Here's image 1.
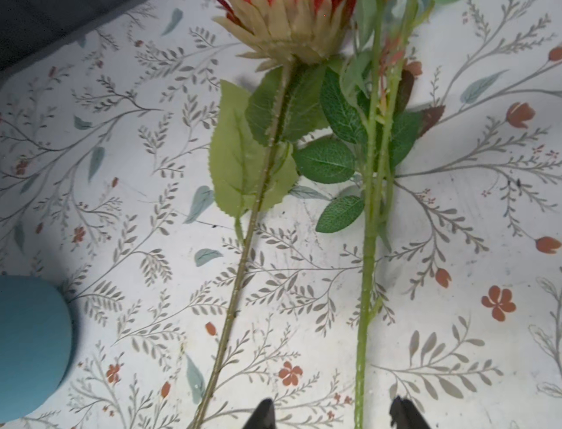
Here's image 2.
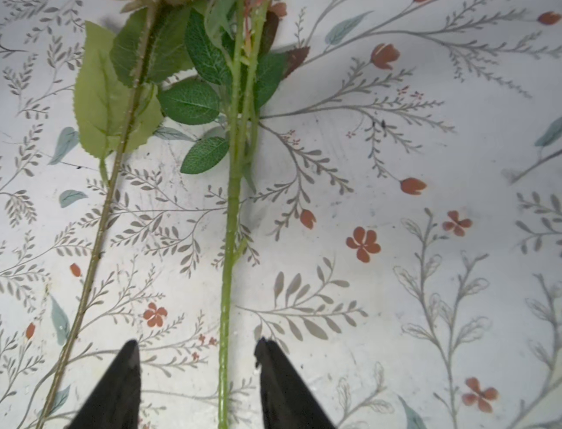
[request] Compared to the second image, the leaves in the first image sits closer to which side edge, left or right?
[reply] Right
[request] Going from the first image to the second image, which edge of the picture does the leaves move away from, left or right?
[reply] Right
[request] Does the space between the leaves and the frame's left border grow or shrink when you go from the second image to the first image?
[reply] Grow
